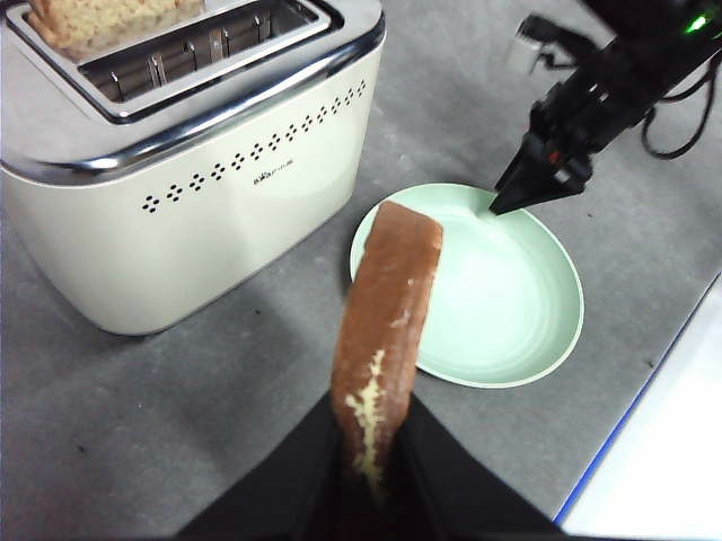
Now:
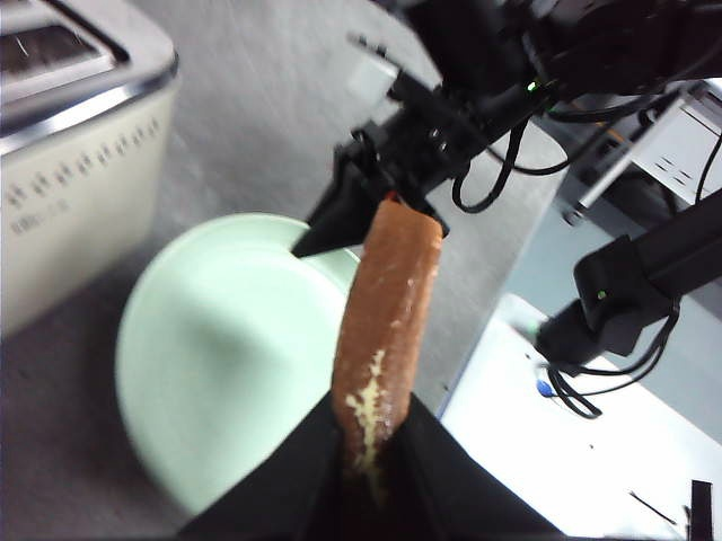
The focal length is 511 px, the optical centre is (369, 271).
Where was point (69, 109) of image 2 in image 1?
[296, 73]
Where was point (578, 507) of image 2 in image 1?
out of view
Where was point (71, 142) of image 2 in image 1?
[297, 103]
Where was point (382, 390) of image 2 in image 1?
moved
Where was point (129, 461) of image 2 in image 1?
hidden
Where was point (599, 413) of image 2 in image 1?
out of view
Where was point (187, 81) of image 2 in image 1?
[384, 50]
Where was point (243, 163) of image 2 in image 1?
[434, 126]
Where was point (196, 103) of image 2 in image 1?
[392, 70]
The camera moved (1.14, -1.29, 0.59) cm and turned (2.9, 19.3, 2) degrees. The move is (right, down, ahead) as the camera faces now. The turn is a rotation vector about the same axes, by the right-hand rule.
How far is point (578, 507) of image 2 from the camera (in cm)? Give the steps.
Same point in image 1: out of view, so can't triangulate
Depth by eye ≈ 46.2 cm
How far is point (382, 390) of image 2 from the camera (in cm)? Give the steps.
Same point in image 1: it moved, so can't triangulate
Depth by eye ≈ 9.1 cm
